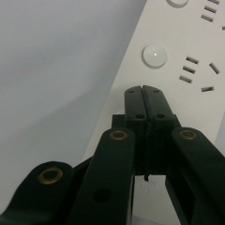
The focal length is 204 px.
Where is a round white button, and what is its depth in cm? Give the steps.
Location: (154, 54)
Opposite edges: (142, 56), (166, 56)
Size in the image = 166 − 142 = 24 px
True size ≈ 1.5 cm
Distance = focal length × true size / size in the image = 204 × 1.5 / 24 = 12.8 cm
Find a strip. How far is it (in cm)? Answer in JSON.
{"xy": [191, 46], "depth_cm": 12.4}
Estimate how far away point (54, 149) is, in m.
0.14
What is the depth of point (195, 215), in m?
0.06
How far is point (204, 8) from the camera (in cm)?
12.8
